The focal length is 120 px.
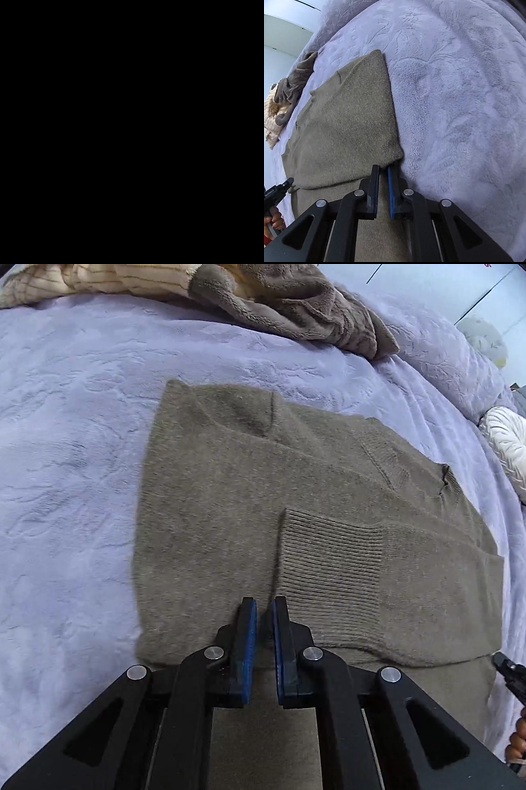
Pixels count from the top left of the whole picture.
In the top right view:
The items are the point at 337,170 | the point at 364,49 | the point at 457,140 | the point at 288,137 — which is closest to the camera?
the point at 457,140

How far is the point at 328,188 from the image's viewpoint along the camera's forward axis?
0.156m

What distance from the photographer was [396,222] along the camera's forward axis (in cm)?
9.6

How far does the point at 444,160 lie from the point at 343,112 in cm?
13.3

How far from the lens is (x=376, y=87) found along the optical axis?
135mm

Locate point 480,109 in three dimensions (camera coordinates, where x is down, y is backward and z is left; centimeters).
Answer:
(-1.9, -8.4, -7.1)

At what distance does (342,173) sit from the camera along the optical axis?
139mm

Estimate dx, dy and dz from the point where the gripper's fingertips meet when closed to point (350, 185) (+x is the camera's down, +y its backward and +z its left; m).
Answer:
(0.022, -0.006, 0.041)

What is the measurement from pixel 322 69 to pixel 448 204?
397mm

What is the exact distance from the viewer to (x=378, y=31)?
0.565 feet

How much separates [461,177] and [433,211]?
36 mm

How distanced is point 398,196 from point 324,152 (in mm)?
143

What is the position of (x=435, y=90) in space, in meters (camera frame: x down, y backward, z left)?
(-0.038, -0.107, -0.038)

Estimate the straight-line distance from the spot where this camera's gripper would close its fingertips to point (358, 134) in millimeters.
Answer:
51

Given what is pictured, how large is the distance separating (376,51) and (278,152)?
2.384 feet

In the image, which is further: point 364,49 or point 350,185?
point 364,49

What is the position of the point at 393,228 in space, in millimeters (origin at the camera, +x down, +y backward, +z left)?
(94, -93, -1)

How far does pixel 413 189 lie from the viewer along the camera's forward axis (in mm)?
100

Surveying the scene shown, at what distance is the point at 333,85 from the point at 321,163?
13.8 centimetres

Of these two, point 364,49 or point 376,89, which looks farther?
point 364,49

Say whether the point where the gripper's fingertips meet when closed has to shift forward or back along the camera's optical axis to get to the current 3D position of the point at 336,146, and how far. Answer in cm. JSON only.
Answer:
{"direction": "forward", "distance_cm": 2.7}

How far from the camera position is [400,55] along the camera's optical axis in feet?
0.431

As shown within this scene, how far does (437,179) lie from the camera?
9.1 centimetres

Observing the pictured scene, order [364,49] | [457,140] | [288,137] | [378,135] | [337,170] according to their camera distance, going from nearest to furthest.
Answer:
[457,140] → [378,135] → [337,170] → [364,49] → [288,137]

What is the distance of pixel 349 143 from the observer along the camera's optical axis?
141mm

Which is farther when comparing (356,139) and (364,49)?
(364,49)

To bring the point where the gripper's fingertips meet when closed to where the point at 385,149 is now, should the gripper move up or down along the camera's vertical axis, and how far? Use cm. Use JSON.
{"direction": "up", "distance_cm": 2.6}
